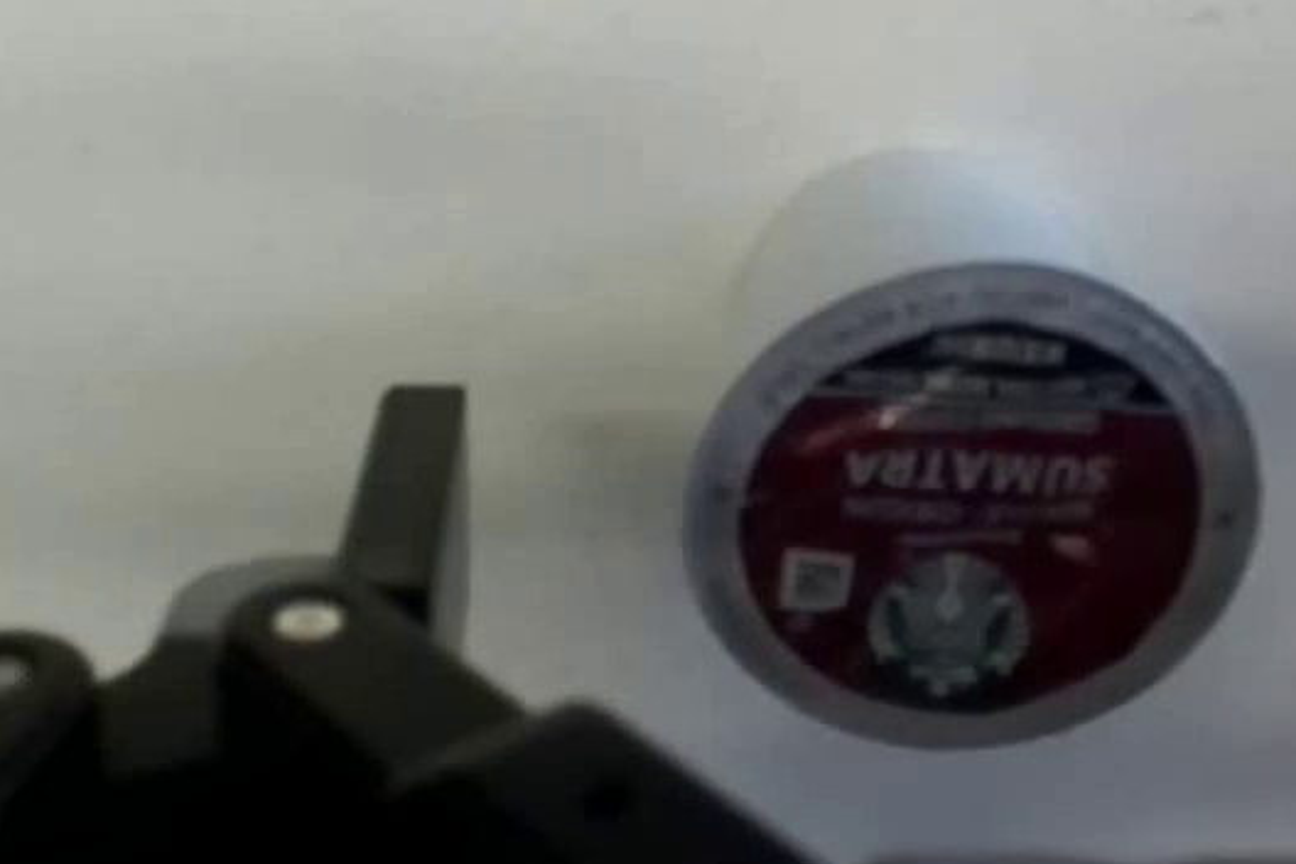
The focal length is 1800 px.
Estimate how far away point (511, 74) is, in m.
0.197
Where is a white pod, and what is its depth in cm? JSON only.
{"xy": [973, 501], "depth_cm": 16.6}
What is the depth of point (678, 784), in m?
0.094
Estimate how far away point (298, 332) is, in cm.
21.2
